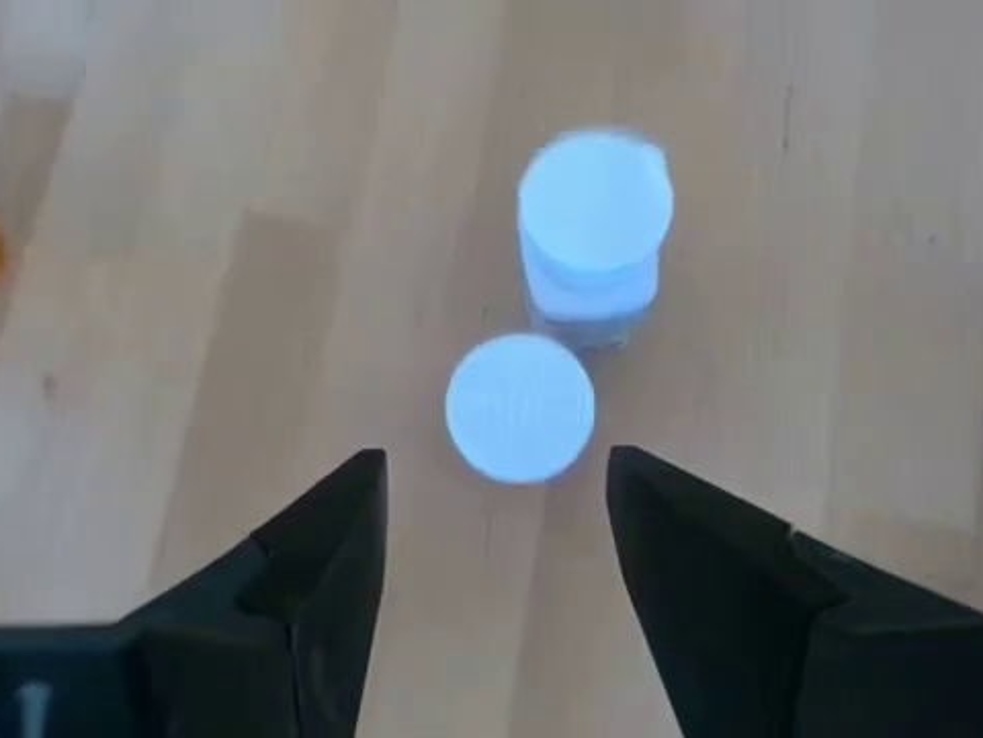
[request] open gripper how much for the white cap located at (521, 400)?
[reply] 3.7 centimetres
